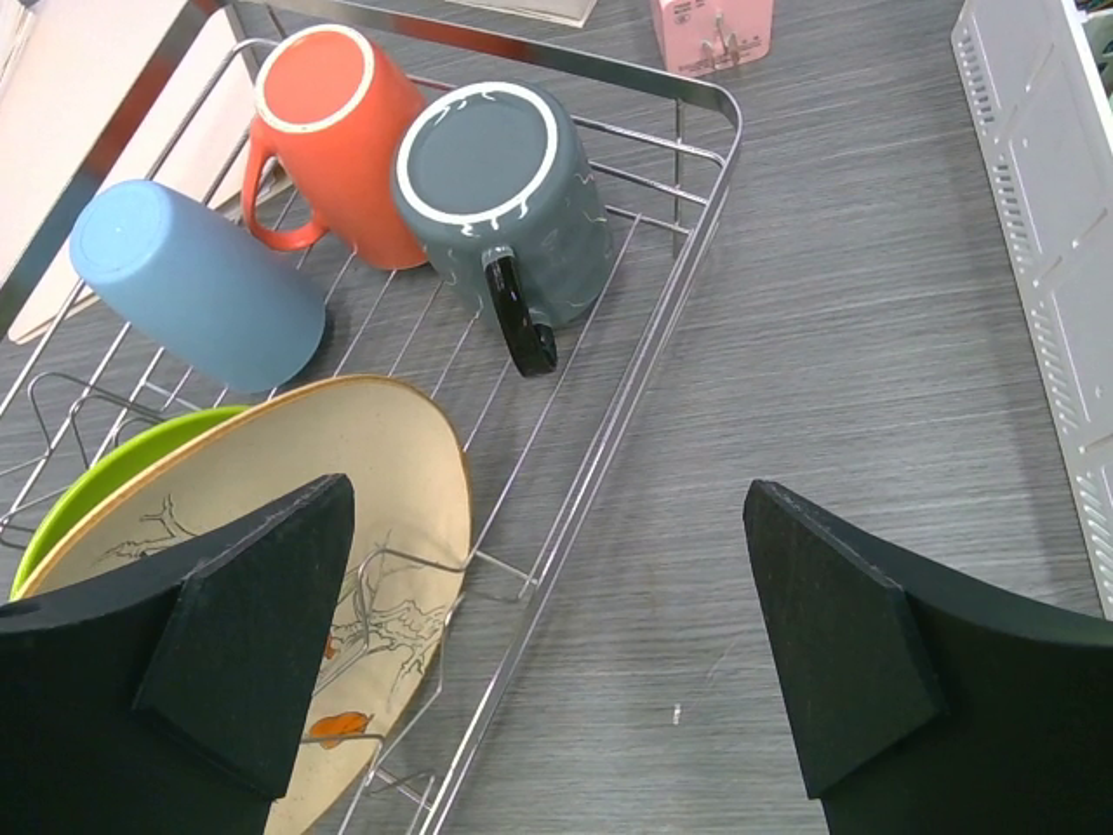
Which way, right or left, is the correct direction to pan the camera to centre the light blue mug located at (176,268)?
left

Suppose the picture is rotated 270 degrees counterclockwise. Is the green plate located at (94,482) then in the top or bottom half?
top

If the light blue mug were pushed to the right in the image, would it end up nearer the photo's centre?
yes

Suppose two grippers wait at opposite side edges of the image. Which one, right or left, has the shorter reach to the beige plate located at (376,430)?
left

